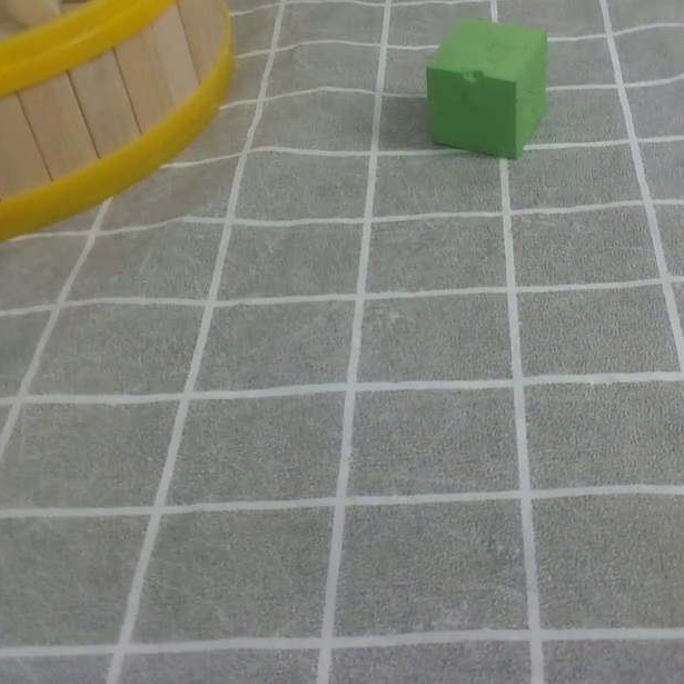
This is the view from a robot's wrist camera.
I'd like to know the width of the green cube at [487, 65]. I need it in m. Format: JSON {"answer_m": 0.046}
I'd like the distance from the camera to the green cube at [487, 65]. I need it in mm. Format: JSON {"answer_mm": 355}
